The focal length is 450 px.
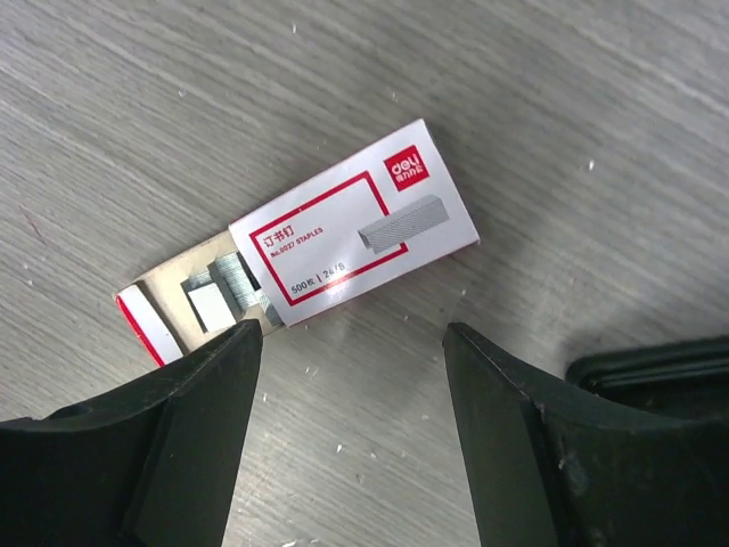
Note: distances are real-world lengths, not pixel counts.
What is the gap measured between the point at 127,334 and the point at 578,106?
17.6 cm

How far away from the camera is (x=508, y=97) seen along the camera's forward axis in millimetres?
128

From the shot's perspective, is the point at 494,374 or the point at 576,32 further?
the point at 576,32

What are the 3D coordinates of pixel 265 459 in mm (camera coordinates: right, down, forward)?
(-37, 73, 180)

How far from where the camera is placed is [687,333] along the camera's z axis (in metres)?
0.138

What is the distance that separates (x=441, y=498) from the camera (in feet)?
0.561

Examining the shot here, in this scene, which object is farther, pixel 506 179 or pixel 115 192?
pixel 115 192

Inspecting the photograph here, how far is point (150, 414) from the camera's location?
0.242ft

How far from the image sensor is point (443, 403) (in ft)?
0.523

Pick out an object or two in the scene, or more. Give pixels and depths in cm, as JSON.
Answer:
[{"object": "staples", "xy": [332, 244], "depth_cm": 13.7}, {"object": "tray", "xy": [666, 374], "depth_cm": 13.4}, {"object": "sleeve", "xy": [400, 214], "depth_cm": 13.1}]

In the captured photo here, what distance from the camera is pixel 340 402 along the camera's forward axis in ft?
0.547

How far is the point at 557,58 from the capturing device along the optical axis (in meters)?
0.123

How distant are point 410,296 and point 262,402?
0.072m

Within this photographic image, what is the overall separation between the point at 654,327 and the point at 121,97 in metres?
0.189

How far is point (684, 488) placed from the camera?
0.047 metres

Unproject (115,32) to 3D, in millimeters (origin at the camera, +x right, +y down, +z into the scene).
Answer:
(-78, -79, 143)

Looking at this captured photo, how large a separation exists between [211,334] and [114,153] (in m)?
0.072

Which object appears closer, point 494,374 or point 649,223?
point 494,374
